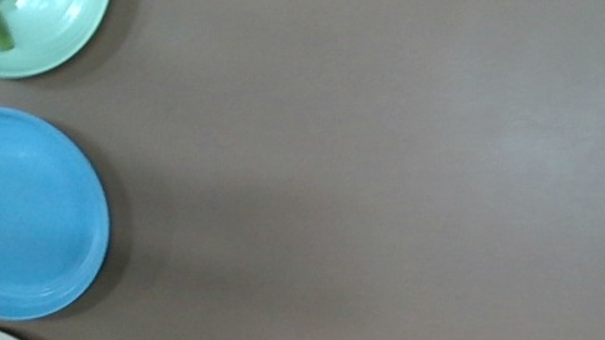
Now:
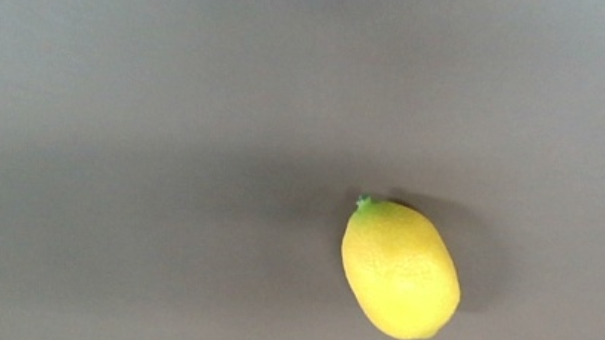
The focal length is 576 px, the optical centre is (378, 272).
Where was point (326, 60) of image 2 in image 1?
[478, 186]
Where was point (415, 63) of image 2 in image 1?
[528, 199]
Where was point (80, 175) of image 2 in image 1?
[281, 222]
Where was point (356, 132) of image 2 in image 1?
[482, 232]
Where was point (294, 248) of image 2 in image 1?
[416, 300]
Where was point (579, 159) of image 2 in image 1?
out of view
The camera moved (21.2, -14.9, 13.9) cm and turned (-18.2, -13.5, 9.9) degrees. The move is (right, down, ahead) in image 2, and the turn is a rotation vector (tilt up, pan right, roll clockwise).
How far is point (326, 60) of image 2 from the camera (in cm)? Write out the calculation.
Same point in image 1: (478, 186)
Lens distortion: small
Corrected for the turn = (478, 186) rotated by (18.2, 13.5, -9.9) degrees = (610, -66)
Shift in x = 610 − 326 = 284 px
Pixels from centre = 610 − 378 = 232 px
Depth = (focal length × move right − pixels from centre × move ahead) ÷ shift = (576 × 21.2 − 232 × 13.9) ÷ 284 = (12211.2 − 3224.8) ÷ 284 = 8986.4 ÷ 284 = 31.6 cm
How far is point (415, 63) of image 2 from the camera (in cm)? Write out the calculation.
Same point in image 1: (528, 199)
Lens distortion: small
Corrected for the turn = (528, 199) rotated by (18.2, 13.5, -9.9) degrees = (676, -66)
Shift in x = 676 − 415 = 261 px
Pixels from centre = 676 − 378 = 298 px
Depth = (focal length × move right − pixels from centre × move ahead) ÷ shift = (576 × 21.2 − 298 × 13.9) ÷ 261 = (12211.2 − 4142.2) ÷ 261 = 8069 ÷ 261 = 30.9 cm
